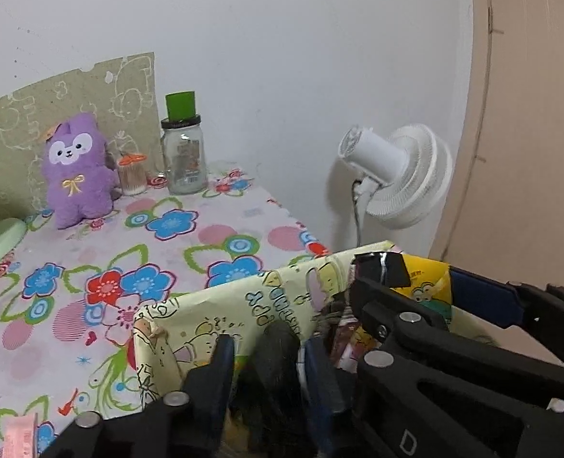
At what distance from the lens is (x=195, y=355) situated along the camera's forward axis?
7.23 inches

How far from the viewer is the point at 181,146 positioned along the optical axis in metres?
0.481

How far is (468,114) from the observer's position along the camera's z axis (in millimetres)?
900

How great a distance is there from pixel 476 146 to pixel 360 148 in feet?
2.079

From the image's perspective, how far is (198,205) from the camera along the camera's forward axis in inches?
19.19

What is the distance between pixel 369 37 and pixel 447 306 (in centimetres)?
81.3

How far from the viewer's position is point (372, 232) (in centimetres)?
107.7

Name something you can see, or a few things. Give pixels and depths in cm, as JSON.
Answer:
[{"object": "cartoon box", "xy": [215, 311], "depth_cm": 17.5}]

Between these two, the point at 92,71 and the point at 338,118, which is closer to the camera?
the point at 92,71

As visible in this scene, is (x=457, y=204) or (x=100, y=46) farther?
(x=457, y=204)

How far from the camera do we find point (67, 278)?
318mm

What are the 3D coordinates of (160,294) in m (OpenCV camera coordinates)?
(-0.136, 0.071, 0.304)

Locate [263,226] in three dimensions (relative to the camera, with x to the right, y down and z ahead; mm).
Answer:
(-26, -4, 432)

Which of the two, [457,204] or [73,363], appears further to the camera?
[457,204]

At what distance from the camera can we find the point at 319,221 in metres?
0.906

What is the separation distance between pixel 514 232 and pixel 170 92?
112.0 cm

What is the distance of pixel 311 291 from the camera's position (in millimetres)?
205

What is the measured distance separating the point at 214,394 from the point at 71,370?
239 mm
